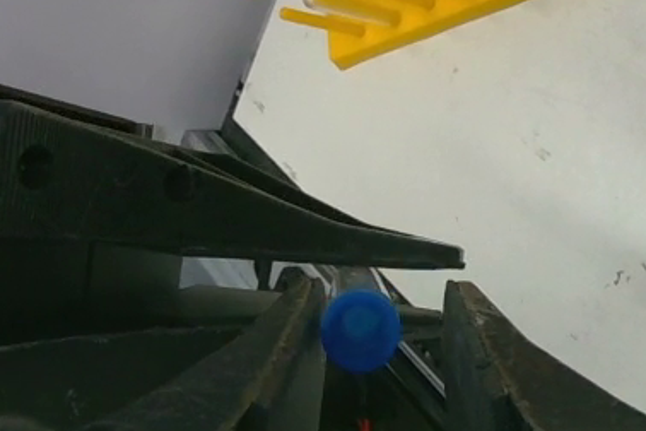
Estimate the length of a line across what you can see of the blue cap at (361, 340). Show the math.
Actual size ≈ 1.4 cm
Edges: (361, 289), (361, 371)
Size in the image = 371 − 289 = 82 px
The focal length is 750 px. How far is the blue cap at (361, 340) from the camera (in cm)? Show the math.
Distance = focal length × actual size ÷ size in the image = 750 × 1.4 ÷ 82 = 12.8 cm
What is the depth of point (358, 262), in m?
0.18
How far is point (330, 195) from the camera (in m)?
0.56
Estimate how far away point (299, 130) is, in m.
0.59
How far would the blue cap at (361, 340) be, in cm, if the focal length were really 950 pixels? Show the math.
Distance = focal length × actual size ÷ size in the image = 950 × 1.4 ÷ 82 = 16.2 cm
